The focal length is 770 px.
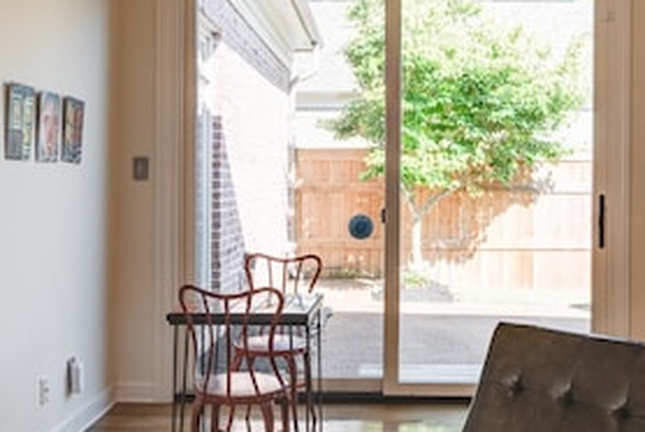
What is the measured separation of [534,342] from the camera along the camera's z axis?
6.20ft

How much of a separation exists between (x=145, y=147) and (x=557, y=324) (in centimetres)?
251

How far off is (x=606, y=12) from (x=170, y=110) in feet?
8.14

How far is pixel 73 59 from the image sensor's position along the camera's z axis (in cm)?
386

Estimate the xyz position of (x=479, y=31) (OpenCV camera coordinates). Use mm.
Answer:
(878, -1032, 4172)

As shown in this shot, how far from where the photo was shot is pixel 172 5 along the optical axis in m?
4.43

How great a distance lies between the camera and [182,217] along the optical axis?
4491 mm

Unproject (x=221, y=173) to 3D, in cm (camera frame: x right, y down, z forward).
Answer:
(-56, -26, 466)

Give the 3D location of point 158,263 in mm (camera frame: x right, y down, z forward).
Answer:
(-865, 252, 4487)

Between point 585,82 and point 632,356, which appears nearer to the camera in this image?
point 632,356

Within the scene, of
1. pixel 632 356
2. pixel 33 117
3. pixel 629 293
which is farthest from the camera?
pixel 629 293

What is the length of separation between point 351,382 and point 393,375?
259 millimetres

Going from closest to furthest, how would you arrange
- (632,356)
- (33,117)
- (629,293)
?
1. (632,356)
2. (33,117)
3. (629,293)

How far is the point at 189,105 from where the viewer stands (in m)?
4.49

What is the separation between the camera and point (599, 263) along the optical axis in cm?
410

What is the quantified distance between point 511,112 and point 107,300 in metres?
2.42

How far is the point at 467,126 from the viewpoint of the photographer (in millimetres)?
4221

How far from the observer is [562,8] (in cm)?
408

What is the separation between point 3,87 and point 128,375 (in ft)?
6.30

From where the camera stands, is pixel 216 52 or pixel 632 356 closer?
pixel 632 356

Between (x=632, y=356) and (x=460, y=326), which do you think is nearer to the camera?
(x=632, y=356)

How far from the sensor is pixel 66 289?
3872 mm

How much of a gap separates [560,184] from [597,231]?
1.08 feet
